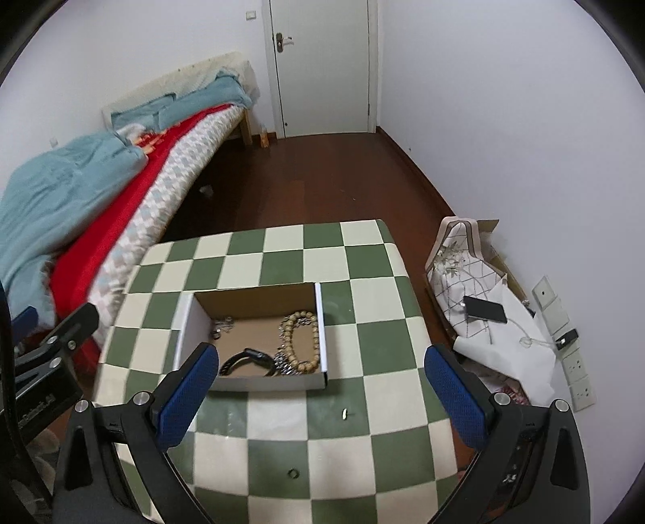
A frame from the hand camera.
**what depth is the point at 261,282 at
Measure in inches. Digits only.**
16.1

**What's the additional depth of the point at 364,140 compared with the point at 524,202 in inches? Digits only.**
53.6

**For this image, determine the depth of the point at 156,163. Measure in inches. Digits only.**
29.1

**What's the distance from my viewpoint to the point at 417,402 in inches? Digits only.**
10.7

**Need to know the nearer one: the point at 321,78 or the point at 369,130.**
point at 321,78

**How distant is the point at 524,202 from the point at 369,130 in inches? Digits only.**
73.0

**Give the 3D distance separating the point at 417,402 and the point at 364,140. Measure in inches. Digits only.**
85.6

